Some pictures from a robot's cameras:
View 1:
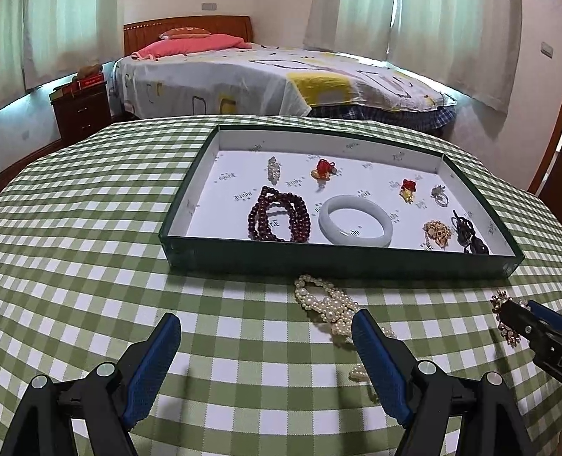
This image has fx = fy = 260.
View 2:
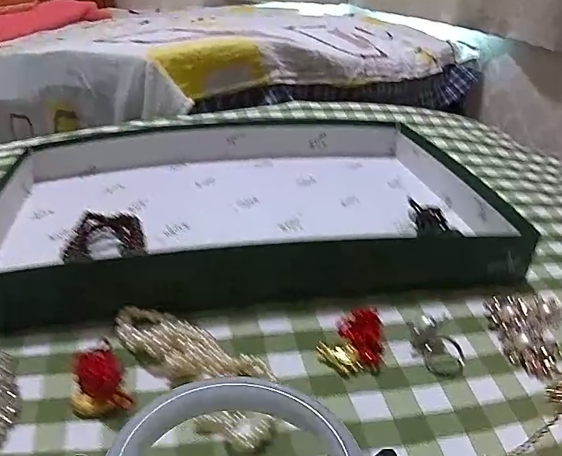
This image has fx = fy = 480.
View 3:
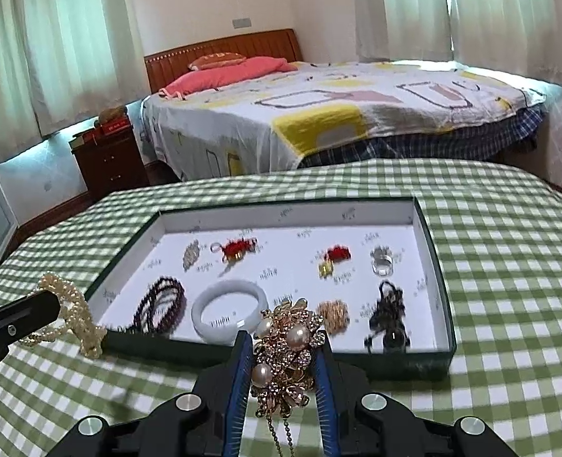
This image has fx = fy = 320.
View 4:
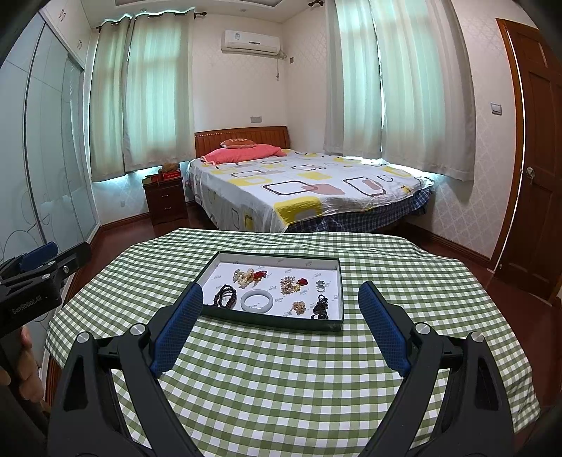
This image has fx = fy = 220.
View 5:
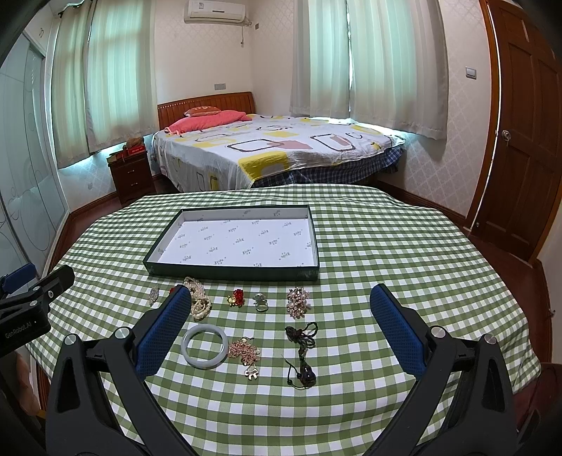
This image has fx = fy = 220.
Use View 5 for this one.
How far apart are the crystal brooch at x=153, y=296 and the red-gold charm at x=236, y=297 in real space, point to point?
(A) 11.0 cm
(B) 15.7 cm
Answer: (B)
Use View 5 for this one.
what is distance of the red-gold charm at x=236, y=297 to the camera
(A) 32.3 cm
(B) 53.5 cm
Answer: (A)
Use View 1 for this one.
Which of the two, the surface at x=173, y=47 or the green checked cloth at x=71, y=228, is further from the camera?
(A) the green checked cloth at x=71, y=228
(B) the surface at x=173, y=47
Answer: (B)
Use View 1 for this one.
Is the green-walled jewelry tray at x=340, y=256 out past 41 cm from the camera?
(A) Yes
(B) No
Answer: (B)
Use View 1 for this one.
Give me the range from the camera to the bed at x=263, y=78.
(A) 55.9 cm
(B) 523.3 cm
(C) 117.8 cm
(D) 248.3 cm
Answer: (A)
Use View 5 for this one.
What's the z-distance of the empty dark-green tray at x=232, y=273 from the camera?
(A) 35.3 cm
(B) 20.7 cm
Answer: (A)
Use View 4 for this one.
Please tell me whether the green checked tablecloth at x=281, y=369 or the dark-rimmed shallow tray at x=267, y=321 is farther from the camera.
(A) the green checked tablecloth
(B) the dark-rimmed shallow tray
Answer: (B)
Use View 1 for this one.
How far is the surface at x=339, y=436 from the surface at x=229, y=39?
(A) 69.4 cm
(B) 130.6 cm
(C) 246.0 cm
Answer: (C)
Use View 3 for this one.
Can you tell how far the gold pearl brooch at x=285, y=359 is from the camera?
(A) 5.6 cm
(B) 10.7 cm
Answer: (B)
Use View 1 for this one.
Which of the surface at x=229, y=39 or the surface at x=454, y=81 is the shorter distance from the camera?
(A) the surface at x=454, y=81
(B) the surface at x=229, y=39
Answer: (A)
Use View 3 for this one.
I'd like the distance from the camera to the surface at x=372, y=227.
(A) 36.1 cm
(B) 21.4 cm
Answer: (A)
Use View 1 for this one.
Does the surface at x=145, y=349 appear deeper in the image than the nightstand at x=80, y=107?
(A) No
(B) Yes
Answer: (A)
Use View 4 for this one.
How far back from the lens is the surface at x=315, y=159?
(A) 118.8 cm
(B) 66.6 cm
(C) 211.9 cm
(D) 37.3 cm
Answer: (C)
